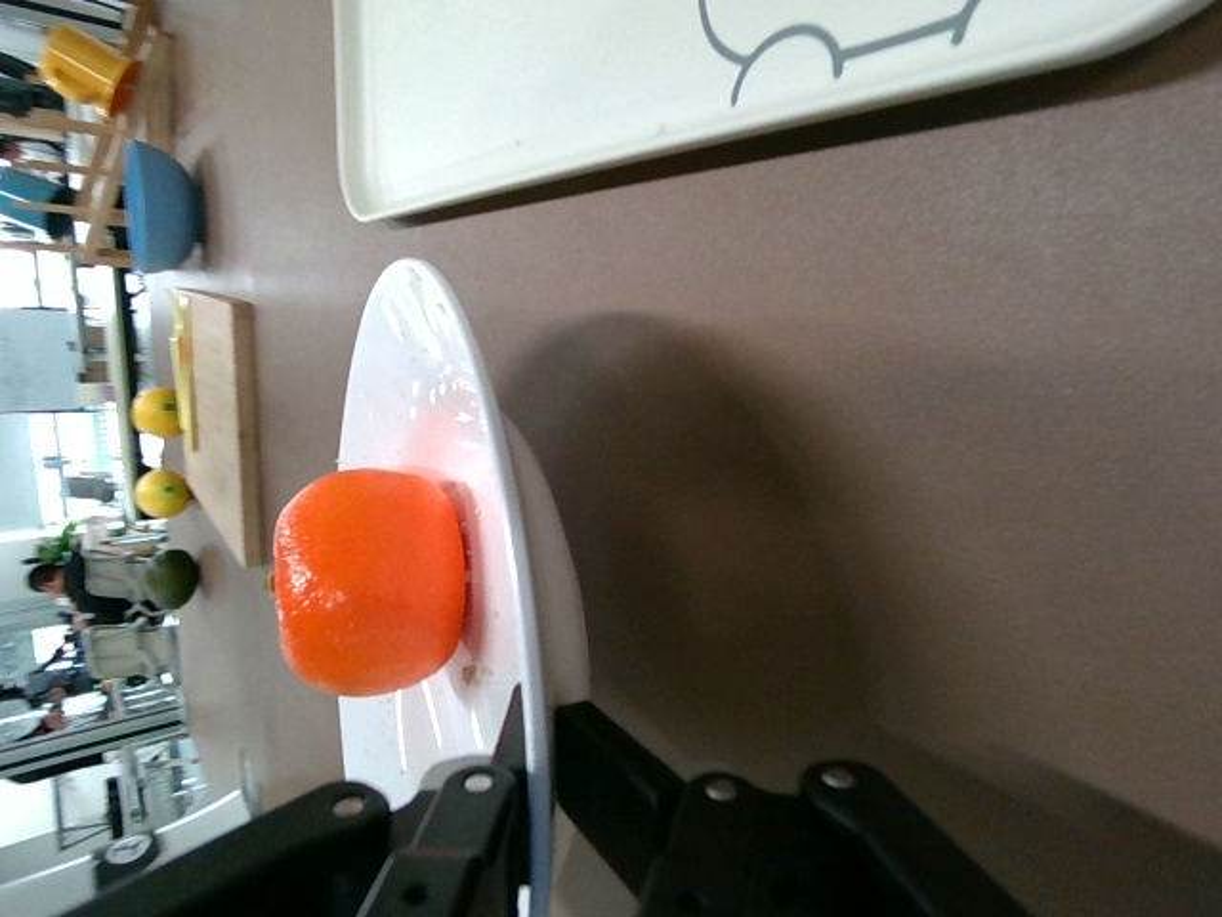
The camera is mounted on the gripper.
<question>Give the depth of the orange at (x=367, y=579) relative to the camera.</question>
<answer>Approximately 20.1 cm.</answer>
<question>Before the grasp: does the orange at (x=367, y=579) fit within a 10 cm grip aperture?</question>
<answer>Yes</answer>
